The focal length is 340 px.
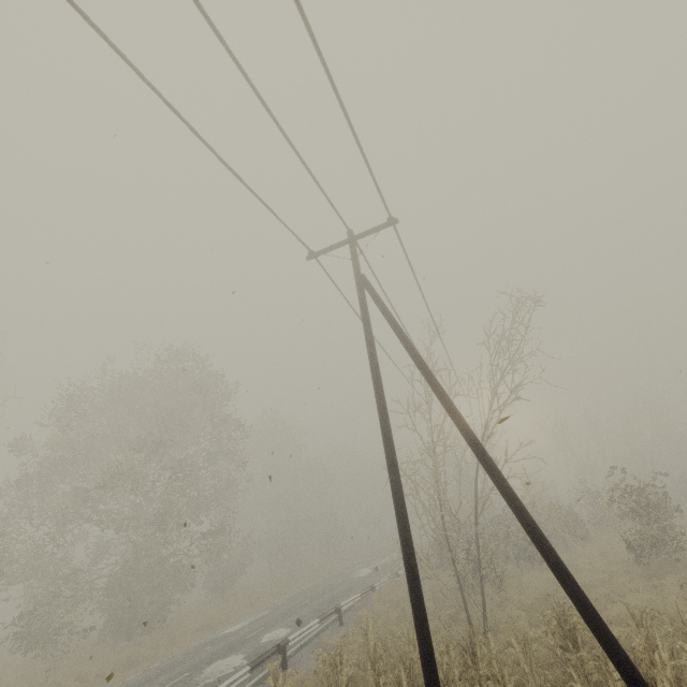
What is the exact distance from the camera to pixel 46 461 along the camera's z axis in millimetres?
22000

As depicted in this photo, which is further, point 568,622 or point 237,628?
point 237,628

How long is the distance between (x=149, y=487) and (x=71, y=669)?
8.71 metres

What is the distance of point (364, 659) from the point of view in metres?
10.8

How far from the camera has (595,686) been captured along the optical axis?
7719 millimetres

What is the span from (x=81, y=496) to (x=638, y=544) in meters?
27.8

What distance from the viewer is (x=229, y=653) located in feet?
49.7

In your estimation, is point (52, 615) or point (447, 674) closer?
point (447, 674)

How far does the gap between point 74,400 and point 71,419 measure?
121cm

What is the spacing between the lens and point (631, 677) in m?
5.07

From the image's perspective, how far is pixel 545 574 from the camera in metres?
16.4

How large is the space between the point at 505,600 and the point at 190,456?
69.7 feet

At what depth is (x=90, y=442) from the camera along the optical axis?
2312 centimetres

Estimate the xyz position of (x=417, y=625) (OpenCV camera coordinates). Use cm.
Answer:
(136, 523, 638)

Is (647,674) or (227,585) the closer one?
(647,674)

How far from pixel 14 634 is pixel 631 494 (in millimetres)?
29729

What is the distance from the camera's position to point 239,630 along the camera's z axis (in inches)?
728

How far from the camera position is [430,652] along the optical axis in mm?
6188

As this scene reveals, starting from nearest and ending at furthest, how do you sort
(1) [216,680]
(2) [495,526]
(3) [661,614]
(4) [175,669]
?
(3) [661,614] → (1) [216,680] → (4) [175,669] → (2) [495,526]

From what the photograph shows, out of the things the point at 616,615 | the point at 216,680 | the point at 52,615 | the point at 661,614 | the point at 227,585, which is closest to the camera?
the point at 661,614

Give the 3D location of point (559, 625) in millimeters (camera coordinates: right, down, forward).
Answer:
(5613, 7312, 8914)

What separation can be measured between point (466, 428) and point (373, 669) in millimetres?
6921
